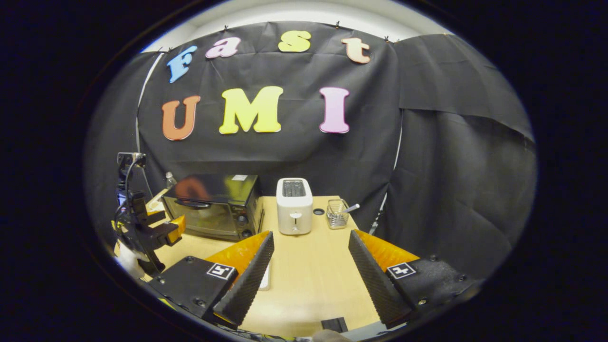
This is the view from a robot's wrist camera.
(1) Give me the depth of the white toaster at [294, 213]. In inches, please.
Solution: The white toaster at [294, 213] sits about 20 inches away.
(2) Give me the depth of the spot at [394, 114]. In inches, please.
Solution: The spot at [394, 114] sits about 30 inches away.
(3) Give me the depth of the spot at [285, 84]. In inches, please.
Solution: The spot at [285, 84] sits about 27 inches away.
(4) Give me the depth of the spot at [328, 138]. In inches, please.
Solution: The spot at [328, 138] sits about 32 inches away.
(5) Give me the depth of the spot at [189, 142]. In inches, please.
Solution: The spot at [189, 142] sits about 27 inches away.
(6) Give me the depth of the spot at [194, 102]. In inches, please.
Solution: The spot at [194, 102] sits about 24 inches away.
